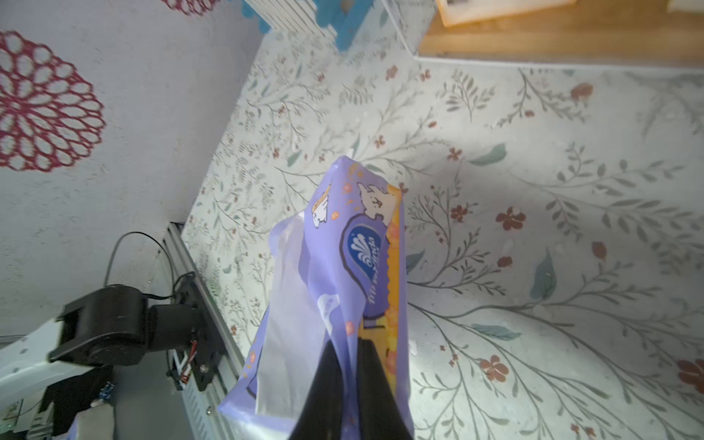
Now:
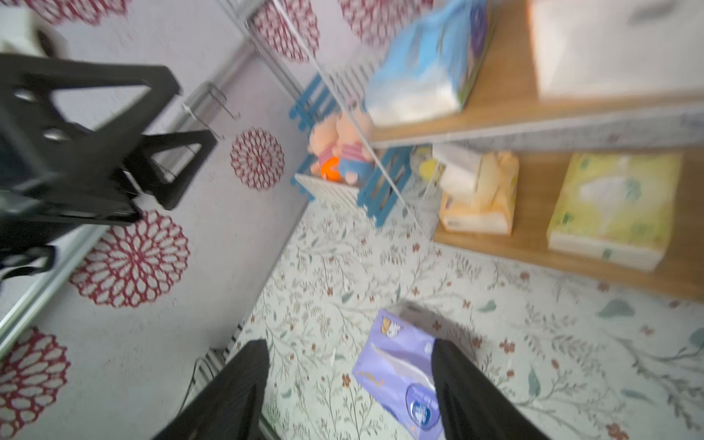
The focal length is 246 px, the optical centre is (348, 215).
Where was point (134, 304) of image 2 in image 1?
[44, 168]
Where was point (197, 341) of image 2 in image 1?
[151, 214]
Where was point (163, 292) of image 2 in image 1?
[82, 156]
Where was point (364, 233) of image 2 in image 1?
[323, 66]
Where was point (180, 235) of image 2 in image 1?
[77, 78]
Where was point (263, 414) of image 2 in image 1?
[208, 287]
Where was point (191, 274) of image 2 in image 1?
[114, 134]
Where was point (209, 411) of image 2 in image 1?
on the gripper
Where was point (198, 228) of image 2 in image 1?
[104, 70]
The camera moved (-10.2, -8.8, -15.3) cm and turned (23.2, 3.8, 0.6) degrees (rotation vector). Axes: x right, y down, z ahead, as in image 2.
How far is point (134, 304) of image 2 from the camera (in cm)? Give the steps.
Match in image 1: (44, 168)
Lens distortion: small
With the camera's turn undone = (44, 168) rotated by (-23.2, -3.8, -0.6) degrees = (-3, 273)
Disparity in x = -3 − 134 = -137 px
Pixels from centre = -3 − 348 = -351 px
Depth = (focal length × move right − pixels from centre × move ahead) ÷ disparity = (246 × (-10.2) − (-351) × (-15.3)) ÷ (-137) = (-2509.2 − 5370.3) ÷ (-137) = -7879.5 ÷ (-137) = 57.5 cm
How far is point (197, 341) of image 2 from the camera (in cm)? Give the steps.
Match in image 1: (151, 214)
Lens distortion: small, but non-square pixels can throw off triangulation
Estimated depth ≈ 66.9 cm
